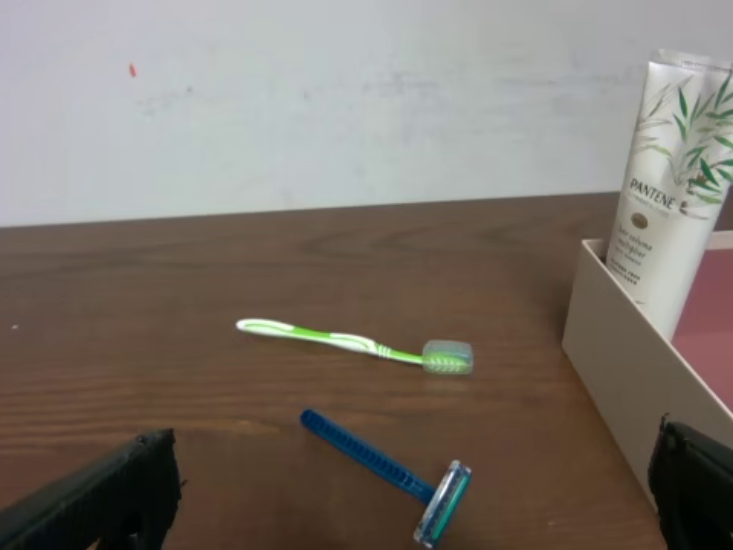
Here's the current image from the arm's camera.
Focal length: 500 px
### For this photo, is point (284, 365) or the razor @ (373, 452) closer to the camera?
the razor @ (373, 452)

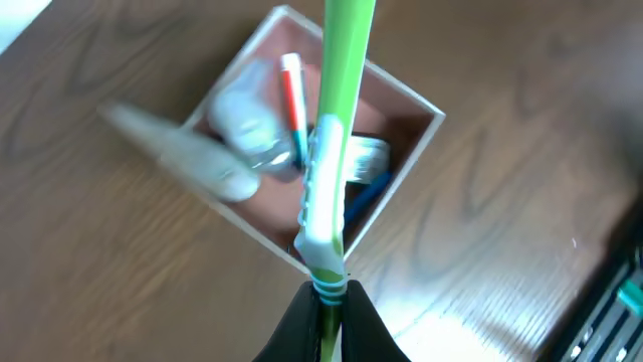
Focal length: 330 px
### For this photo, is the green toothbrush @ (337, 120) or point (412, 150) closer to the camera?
the green toothbrush @ (337, 120)

